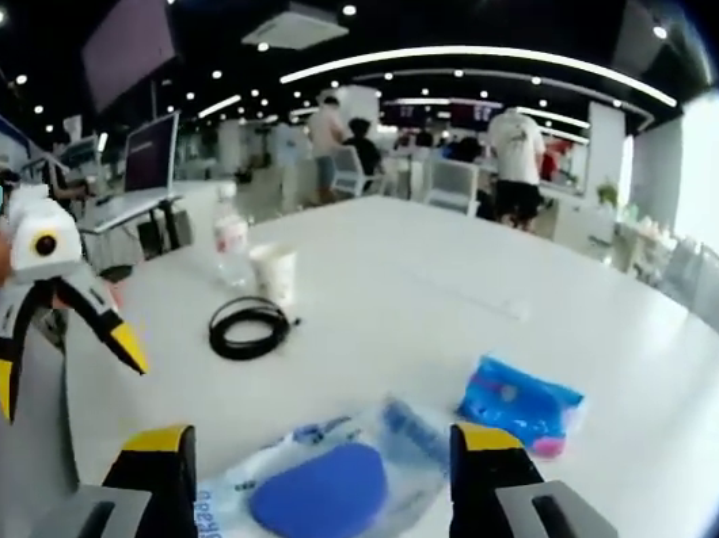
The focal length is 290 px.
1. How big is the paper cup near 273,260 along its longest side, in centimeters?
About 9 centimeters
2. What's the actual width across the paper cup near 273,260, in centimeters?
About 6 centimeters
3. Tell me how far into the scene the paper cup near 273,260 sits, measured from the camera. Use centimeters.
About 39 centimeters
